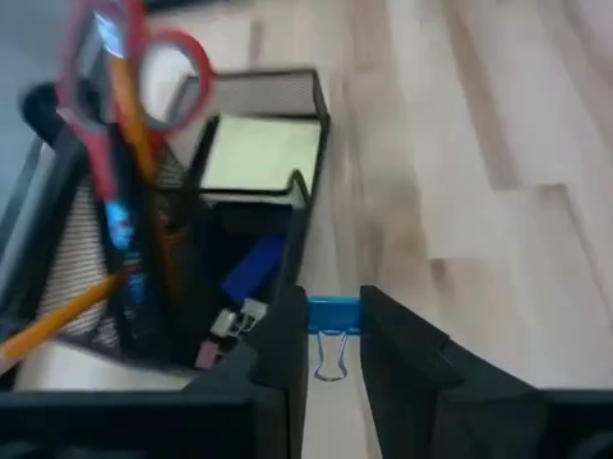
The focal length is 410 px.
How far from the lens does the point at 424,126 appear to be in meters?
0.306

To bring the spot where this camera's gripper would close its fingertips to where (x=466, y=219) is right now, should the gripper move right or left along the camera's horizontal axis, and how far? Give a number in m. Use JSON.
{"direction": "right", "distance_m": 0.094}

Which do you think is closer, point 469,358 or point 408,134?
point 469,358

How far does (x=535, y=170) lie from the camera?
0.888 feet

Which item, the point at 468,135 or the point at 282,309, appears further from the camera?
the point at 468,135

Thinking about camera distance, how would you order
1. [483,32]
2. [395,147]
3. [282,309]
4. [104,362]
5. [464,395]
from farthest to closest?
[483,32], [395,147], [104,362], [282,309], [464,395]

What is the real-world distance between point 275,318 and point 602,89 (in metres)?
0.316

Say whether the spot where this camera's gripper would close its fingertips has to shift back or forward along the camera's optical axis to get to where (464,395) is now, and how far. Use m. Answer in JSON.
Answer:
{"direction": "back", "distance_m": 0.055}

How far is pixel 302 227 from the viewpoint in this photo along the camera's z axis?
26.9 cm

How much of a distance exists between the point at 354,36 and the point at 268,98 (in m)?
0.118

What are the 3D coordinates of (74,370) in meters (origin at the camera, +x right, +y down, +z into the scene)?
(-0.154, 0.094, 0.268)

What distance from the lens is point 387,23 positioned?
0.372 meters

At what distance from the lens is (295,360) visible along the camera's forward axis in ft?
0.227

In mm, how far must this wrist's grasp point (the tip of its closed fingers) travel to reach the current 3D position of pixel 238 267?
165

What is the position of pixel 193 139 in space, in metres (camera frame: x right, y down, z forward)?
(-0.089, -0.071, 0.324)

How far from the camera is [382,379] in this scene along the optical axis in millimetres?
80

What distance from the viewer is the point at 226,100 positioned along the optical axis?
325mm

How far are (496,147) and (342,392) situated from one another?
0.191m

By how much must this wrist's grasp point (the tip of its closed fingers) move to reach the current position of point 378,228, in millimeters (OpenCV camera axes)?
(40, -21, 163)

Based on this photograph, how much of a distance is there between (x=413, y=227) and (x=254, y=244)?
0.340ft

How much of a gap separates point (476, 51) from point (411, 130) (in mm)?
94

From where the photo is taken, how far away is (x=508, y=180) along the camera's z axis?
10.67 inches

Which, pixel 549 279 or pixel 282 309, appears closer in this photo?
pixel 282 309

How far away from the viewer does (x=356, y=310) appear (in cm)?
9.9

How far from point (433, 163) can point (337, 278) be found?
106mm

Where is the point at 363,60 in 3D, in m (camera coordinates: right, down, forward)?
(0.048, -0.144, 0.355)

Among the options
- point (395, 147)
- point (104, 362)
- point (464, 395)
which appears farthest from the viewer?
point (395, 147)
